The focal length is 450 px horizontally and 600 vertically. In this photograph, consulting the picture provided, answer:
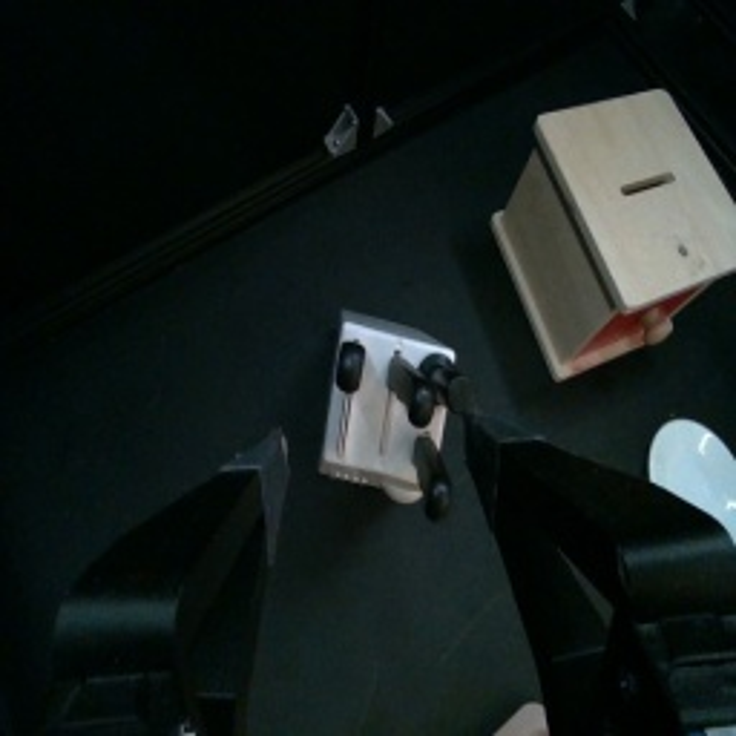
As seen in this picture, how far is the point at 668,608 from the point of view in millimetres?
71

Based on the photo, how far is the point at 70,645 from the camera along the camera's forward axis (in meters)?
0.069

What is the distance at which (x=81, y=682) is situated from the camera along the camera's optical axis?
0.069 meters

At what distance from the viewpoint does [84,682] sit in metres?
0.069

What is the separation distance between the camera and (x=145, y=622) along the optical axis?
0.228 ft

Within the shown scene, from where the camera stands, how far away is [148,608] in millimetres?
70

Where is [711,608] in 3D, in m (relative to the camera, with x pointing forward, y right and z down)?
(0.072, 0.055, 0.029)

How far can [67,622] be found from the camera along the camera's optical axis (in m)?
0.070

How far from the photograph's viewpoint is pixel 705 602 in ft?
0.235

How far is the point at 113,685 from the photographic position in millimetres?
69
